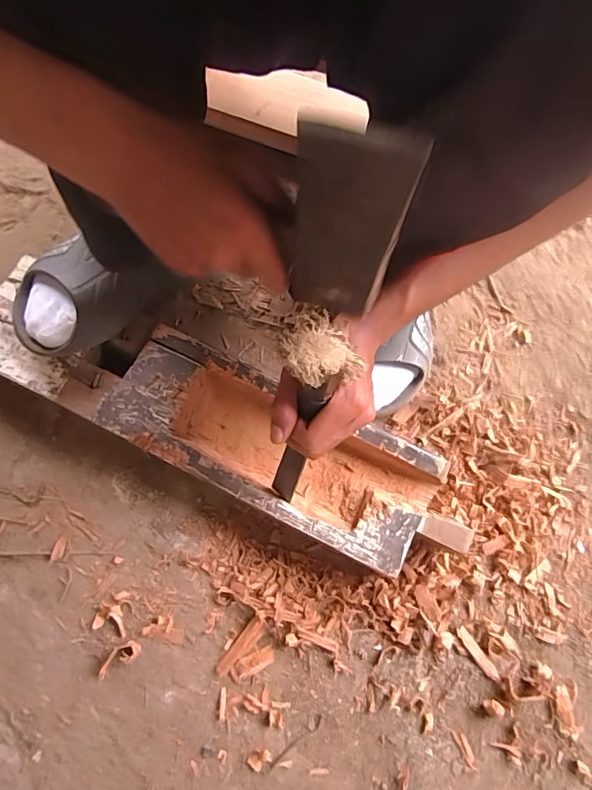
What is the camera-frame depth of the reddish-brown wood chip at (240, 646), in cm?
47.0
